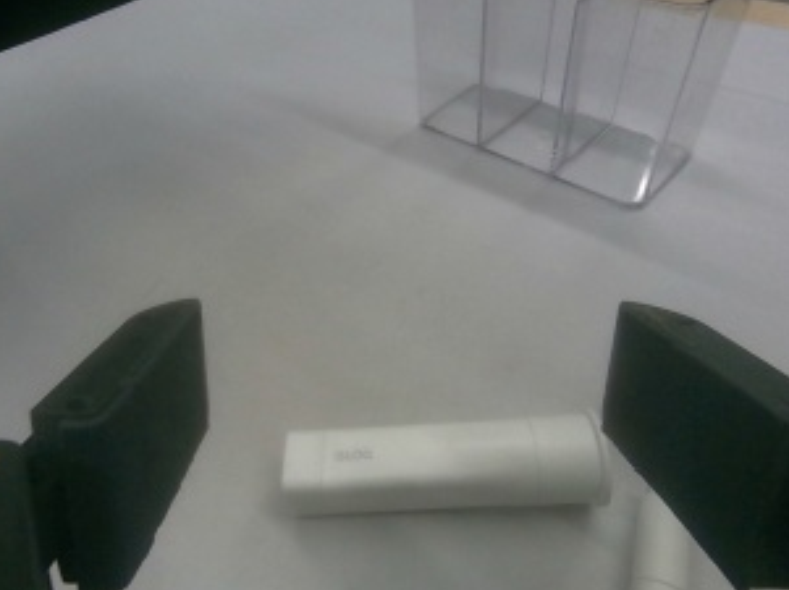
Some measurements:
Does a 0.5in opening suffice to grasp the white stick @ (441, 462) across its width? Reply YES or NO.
NO
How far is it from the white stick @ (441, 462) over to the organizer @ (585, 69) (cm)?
They're about 16.5cm apart.
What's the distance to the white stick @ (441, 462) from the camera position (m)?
About 0.154m.
